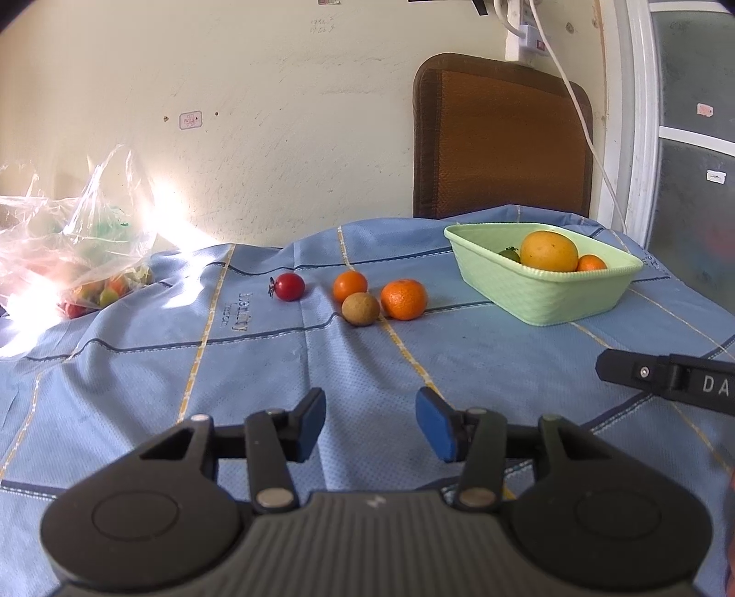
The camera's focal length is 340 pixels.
### If you cropped inward from the right edge of this photo, which would be cut off first, the large yellow-orange fruit located at (549,251) or the red tomato located at (290,286)?
the large yellow-orange fruit

### If you nudge a selection box from the mandarin located at (404,300) to the red tomato located at (290,286) on this image using arrow keys, do you press right or left?
left

### Suppose you trimmed away the right half of the picture. Would most of the pale green basket located at (542,303) remain?
no

### To wedge a folded napkin into the gap between the large yellow-orange fruit located at (549,251) and the mandarin located at (404,300), which side of the large yellow-orange fruit located at (549,251) should it go against, from the camera's view: right or left?
left

